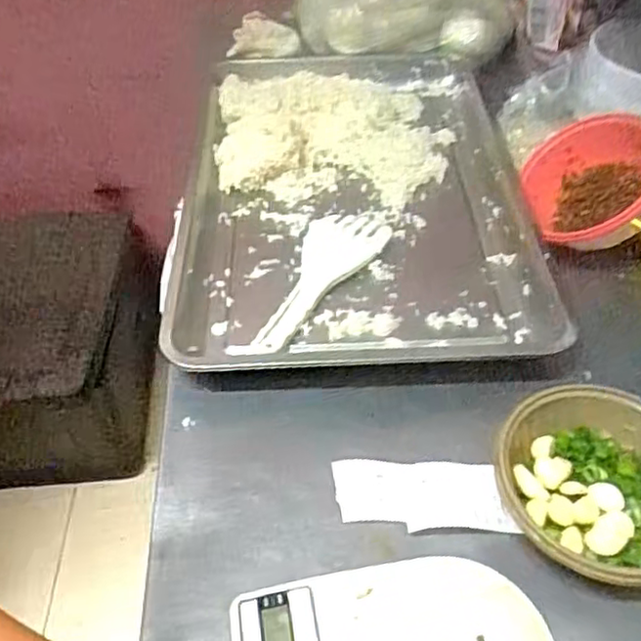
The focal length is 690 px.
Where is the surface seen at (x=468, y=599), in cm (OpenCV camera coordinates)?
(10.6, 20.0, 49.1)

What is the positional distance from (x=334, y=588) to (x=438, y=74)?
0.772 m

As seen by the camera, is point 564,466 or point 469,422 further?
point 469,422

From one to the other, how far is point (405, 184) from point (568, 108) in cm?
21.6

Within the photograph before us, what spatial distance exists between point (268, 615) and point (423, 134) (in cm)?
66.7

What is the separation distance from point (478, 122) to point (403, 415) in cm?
49.0

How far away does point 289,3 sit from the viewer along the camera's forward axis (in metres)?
1.195

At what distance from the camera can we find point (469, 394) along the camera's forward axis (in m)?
0.655

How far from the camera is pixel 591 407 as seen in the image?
593 mm

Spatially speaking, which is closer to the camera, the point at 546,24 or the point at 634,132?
the point at 634,132

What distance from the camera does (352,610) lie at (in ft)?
1.640

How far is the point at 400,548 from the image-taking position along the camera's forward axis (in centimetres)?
55.6

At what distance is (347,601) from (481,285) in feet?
1.236

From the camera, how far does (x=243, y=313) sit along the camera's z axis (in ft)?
2.408

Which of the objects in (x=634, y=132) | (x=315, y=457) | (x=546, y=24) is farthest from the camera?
(x=546, y=24)

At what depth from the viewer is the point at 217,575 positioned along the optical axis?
55.0 centimetres

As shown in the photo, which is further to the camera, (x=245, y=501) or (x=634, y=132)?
(x=634, y=132)

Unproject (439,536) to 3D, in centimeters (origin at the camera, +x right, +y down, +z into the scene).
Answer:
(9.7, 17.6, 55.7)

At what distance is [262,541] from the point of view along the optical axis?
0.568 metres

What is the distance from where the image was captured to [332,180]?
2.932 ft

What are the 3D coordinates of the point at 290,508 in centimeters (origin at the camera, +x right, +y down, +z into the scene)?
(-2.5, 16.0, 58.4)

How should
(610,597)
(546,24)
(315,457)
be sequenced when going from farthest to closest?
(546,24) → (315,457) → (610,597)

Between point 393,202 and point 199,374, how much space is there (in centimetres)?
35.4
